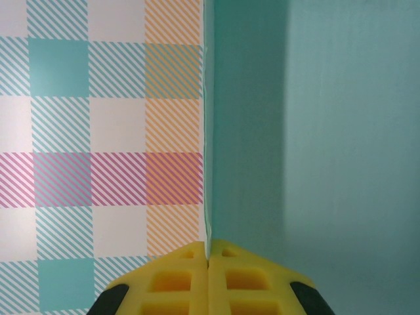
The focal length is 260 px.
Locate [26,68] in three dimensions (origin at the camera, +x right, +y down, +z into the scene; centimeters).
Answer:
(-27.9, -13.8, 39.5)

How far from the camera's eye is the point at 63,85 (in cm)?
40.2

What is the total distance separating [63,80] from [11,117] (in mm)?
99

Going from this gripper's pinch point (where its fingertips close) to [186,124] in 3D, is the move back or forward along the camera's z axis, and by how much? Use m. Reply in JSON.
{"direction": "forward", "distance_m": 0.332}

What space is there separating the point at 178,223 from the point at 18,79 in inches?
13.39

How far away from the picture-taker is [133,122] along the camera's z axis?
41.7cm

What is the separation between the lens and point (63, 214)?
0.416m

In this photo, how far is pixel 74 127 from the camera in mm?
409

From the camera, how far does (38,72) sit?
397 mm

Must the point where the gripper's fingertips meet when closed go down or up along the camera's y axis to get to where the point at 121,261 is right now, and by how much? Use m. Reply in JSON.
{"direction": "down", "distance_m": 0.138}

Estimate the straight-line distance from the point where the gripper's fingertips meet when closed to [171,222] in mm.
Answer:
354

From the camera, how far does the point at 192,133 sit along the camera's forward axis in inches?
16.80

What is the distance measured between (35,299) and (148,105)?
14.61 inches

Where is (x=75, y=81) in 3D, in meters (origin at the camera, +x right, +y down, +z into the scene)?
(-0.206, -0.122, 0.404)

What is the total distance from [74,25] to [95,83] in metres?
0.093

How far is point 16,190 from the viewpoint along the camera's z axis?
1.334 ft

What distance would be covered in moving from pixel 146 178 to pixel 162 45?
0.709 feet

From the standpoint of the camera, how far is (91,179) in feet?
1.367

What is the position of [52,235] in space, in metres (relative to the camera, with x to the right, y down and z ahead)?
(-0.252, 0.126, 0.417)

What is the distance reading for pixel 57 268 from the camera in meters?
0.422

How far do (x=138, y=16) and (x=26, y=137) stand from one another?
0.261m

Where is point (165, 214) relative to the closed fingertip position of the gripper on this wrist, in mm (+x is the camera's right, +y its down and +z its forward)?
(-70, 60, 340)
